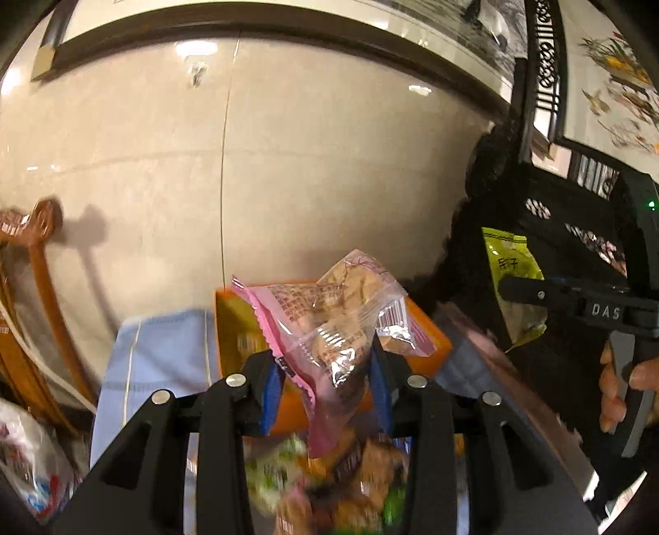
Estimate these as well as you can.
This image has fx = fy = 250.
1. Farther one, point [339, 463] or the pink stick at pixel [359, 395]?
No pink stick visible.
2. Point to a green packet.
[510, 263]
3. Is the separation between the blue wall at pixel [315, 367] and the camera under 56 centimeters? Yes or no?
No blue wall in this image.
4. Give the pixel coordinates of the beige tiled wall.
[288, 164]
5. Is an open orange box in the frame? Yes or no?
Yes.
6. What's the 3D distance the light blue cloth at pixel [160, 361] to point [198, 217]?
26.6 centimeters.
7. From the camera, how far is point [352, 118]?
38.2 centimeters.
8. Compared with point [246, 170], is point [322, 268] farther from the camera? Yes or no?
Yes.
